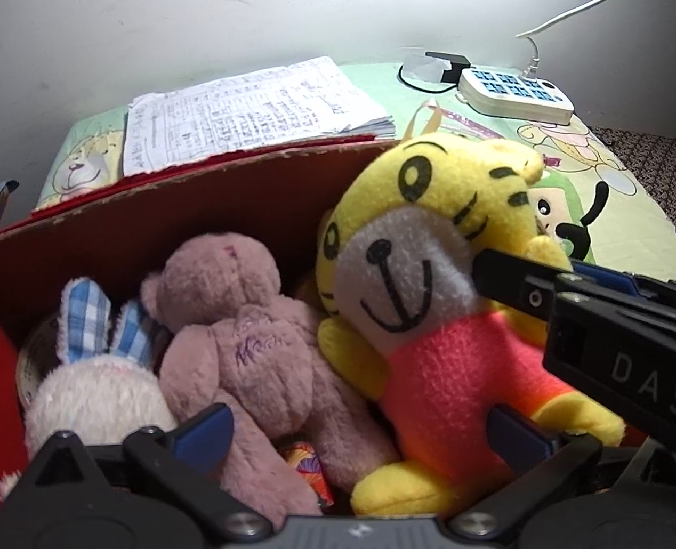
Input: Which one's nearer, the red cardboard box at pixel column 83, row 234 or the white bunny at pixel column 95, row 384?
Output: the white bunny
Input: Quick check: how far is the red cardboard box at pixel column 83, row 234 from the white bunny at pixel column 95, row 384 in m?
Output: 0.084 m
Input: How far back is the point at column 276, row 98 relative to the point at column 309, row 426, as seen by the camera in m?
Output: 0.269 m
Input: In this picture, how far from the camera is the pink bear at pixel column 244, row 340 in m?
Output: 0.169 m
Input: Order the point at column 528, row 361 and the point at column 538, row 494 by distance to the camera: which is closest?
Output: the point at column 538, row 494
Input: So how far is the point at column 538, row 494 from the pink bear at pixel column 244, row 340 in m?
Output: 0.134 m
